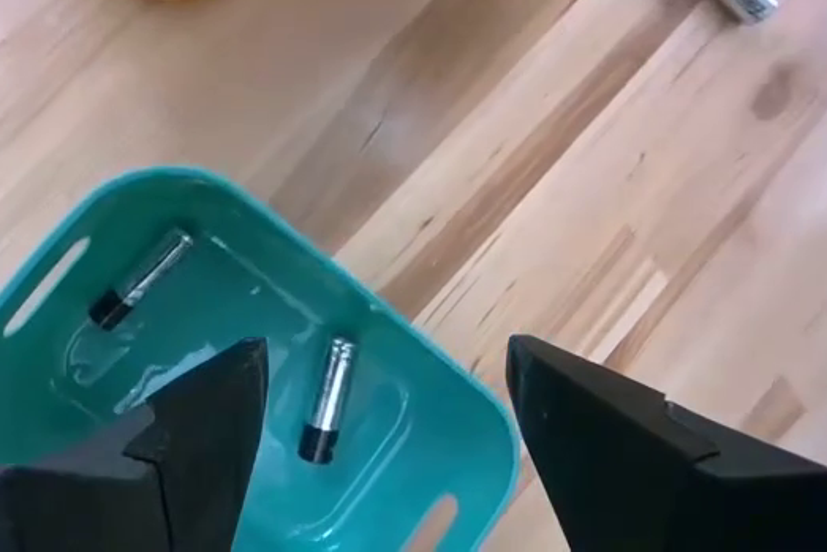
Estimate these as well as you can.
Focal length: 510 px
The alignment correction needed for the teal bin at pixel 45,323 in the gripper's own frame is 11.4 centimeters left and 2.1 centimeters down.
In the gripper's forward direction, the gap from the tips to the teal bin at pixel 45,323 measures 6.1 centimeters.
